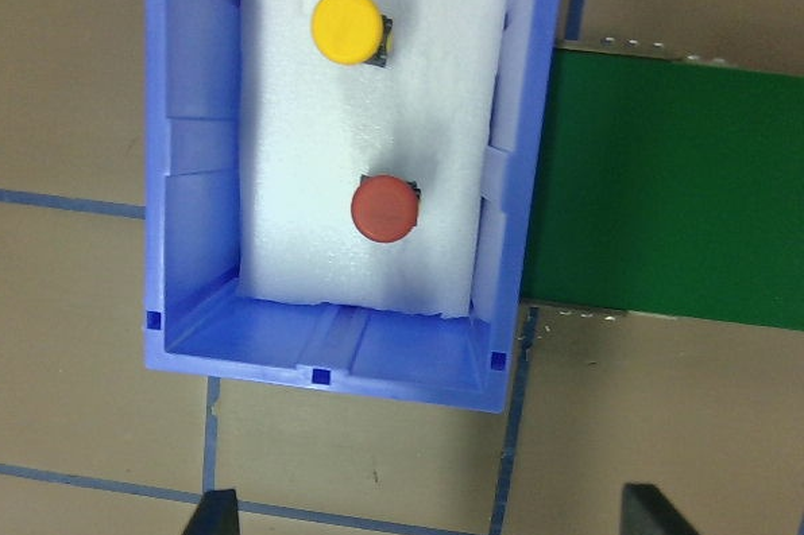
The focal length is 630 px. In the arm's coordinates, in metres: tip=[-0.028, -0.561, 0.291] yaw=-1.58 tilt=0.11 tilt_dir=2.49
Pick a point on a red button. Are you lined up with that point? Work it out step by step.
Red button: pixel (386, 204)
Spot straight below the gripper: (422, 279)
Offset right in the picture ~ -0.020 m
Offset up in the picture ~ 0.060 m
Picture right, in the arm's axes = (cos(yaw), sin(yaw)) = (cos(-1.58), sin(-1.58)) = (-0.009, -1.000)
Picture up, in the arm's axes = (-sin(yaw), cos(yaw)) = (1.000, -0.009)
Move = offset right * picture right + offset up * picture up = -0.020 * (-0.009, -1.000) + 0.060 * (1.000, -0.009) = (0.060, 0.019) m
Target = tip + move = (-0.028, -0.561) + (0.060, 0.019) = (0.032, -0.542) m
Distance to move = sqrt(0.060**2 + 0.019**2) = 0.063 m
Lined up (within 0.02 m)? 0.063 >= 0.02, so no
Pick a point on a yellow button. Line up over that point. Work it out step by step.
Yellow button: pixel (347, 18)
Spot straight below the gripper: (422, 279)
Offset right in the picture ~ -0.037 m
Offset up in the picture ~ 0.156 m
Picture right, in the arm's axes = (cos(yaw), sin(yaw)) = (cos(-1.58), sin(-1.58)) = (-0.009, -1.000)
Picture up, in the arm's axes = (-sin(yaw), cos(yaw)) = (1.000, -0.009)
Move = offset right * picture right + offset up * picture up = -0.037 * (-0.009, -1.000) + 0.156 * (1.000, -0.009) = (0.156, 0.036) m
Target = tip + move = (-0.028, -0.561) + (0.156, 0.036) = (0.128, -0.525) m
Distance to move = sqrt(0.156**2 + 0.036**2) = 0.160 m
Lined up to begin with (within 0.02 m)? 0.160 >= 0.02, so no
